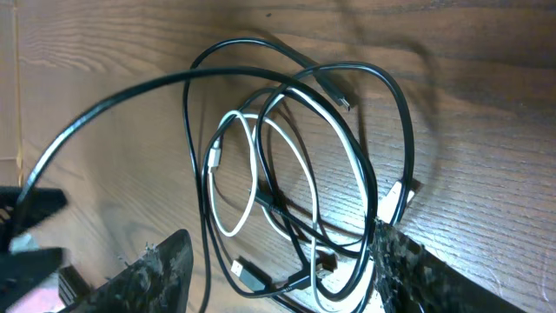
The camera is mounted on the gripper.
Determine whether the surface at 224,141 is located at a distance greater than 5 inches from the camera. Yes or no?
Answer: yes
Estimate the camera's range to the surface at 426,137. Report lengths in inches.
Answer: ~6.2 inches
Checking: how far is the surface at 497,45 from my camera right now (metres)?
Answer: ~0.136 metres
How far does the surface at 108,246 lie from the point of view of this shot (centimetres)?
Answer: ~44.0 centimetres
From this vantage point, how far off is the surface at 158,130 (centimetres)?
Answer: ~32.5 centimetres
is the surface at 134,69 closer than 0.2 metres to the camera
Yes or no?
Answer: no
